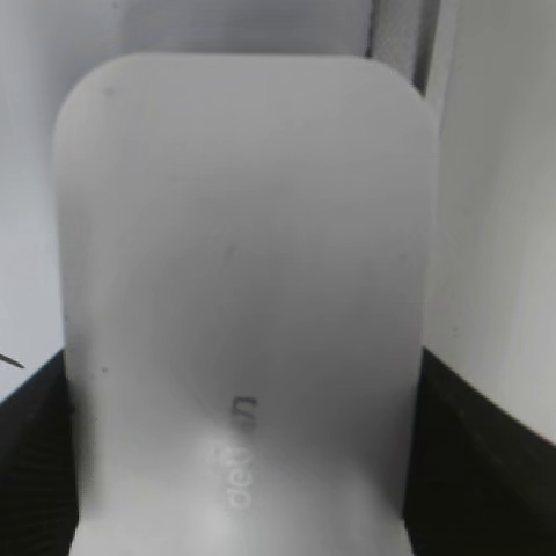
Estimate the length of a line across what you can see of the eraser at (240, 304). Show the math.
Real size ≈ 5.9 cm
Edges: (64, 304), (422, 304)
Apparent size = 422 - 64 = 358 px
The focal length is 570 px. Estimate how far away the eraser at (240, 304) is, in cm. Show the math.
Distance from the camera = focal length * real size / apparent size = 570 * 5.9 / 358 = 9.4 cm
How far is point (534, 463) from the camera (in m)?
0.075
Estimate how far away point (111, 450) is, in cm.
9.9
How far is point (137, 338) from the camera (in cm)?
9.4
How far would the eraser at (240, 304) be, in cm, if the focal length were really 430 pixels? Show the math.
Distance from the camera = focal length * real size / apparent size = 430 * 5.9 / 358 = 7.1 cm
